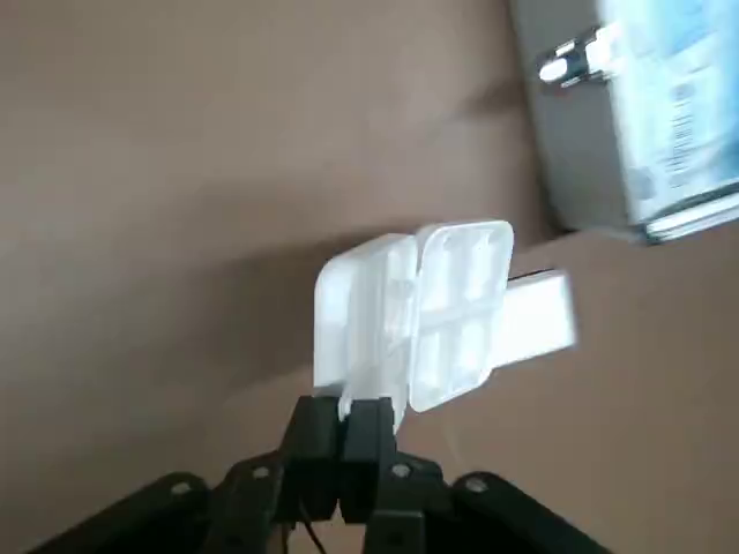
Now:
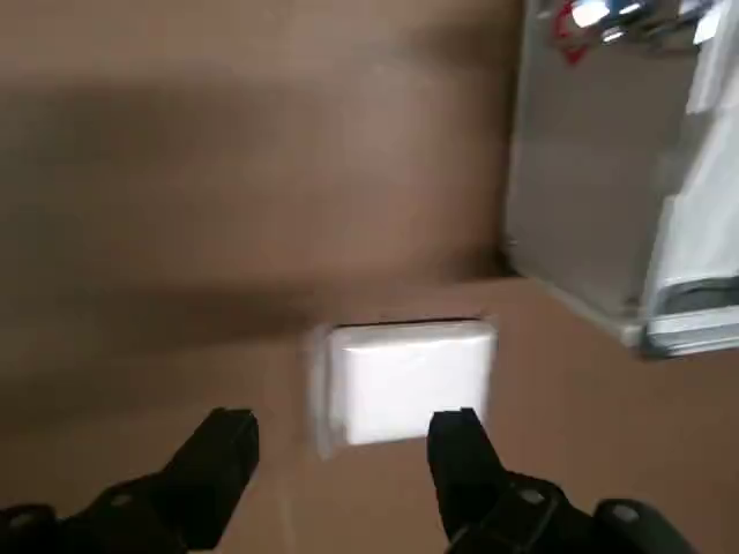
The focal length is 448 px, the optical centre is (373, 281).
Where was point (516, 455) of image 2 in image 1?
[612, 369]
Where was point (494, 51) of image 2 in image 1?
[513, 97]
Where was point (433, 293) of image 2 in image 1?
[515, 257]
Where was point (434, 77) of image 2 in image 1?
[481, 123]
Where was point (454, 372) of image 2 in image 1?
[544, 306]
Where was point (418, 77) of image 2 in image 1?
[471, 126]
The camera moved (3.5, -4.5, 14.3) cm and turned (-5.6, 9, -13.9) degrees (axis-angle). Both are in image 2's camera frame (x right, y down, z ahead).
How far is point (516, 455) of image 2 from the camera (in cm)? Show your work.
Match in image 1: (612, 369)
Lens distortion: small
Without the rotation = (612, 369) rotated by (5.6, -9, 13.9) degrees = (505, 363)
Parallax in y = 363 - 455 = -92 px
Pixels from centre = 363 - 281 = 82 px
Depth = (focal length * move down - pixels from centre * move ahead) / parallax = (448 * (-4.5) - 82 * 14.3) / (-92) = (-2016 - 1172.6) / (-92) = -3188.6 / (-92) = 34.7 cm
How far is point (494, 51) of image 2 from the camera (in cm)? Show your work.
Match in image 1: (513, 97)
Lens distortion: small
Without the rotation = (513, 97) rotated by (5.6, -9, 13.9) degrees = (488, 85)
Parallax in y = 85 - 51 = 34 px
Pixels from centre = 85 - 281 = -196 px
Depth = (focal length * move down - pixels from centre * move ahead) / parallax = (448 * (-4.5) - (-196) * 14.3) / 34 = (-2016 - (-2802.8)) / 34 = 786.8 / 34 = 23.1 cm
